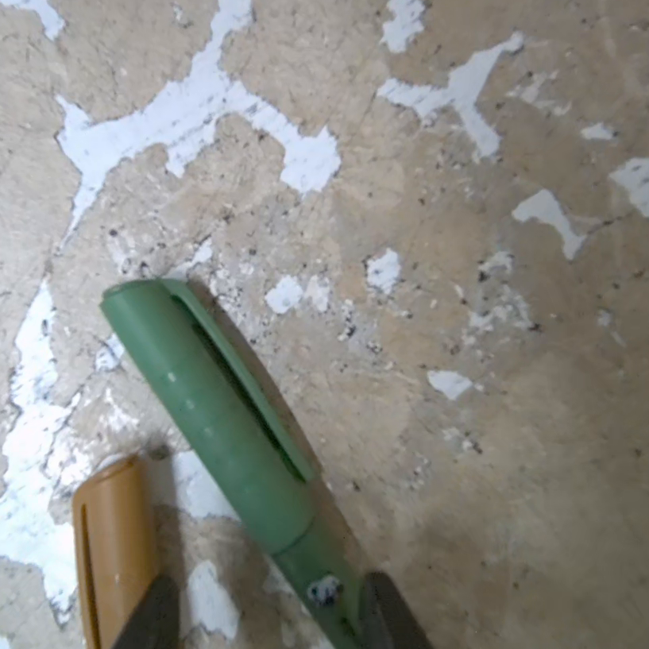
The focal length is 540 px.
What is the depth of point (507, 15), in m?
0.115
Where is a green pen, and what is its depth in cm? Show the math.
Position in the image: (200, 380)
Endpoints: (223, 492), (295, 443)
Size in pixels = √((295 − 223)² + (492 − 443)²) = 87 px
Real size ≈ 1.7 cm
Distance from the camera = focal length × real size / size in pixels = 540 × 1.7 / 87 = 10.6 cm
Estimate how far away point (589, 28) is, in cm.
11.5
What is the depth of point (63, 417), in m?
0.115
